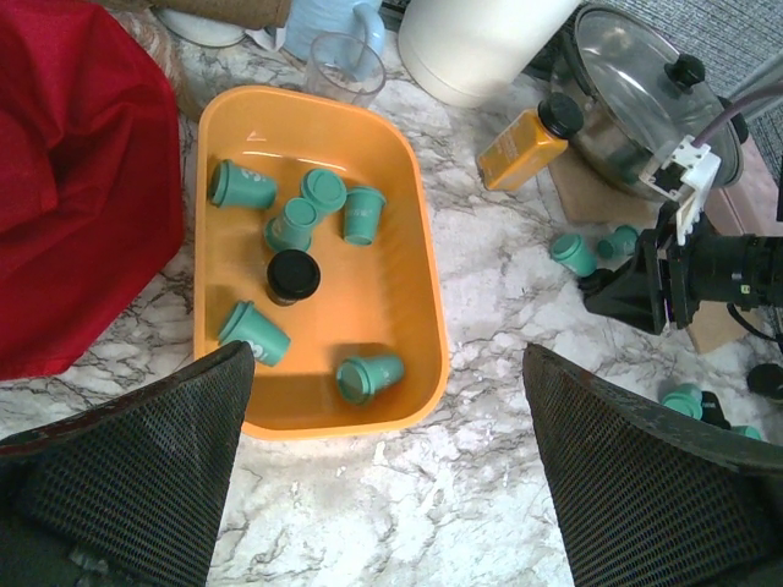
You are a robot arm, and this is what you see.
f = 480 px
How much further along its pointing direction must the tool tip go to reach the level of the blue mug, in m?
Answer: Approx. 0.352 m.
Work out how far left or right the blue mug is from the claw. [m]
Answer: 0.057 m to the left.
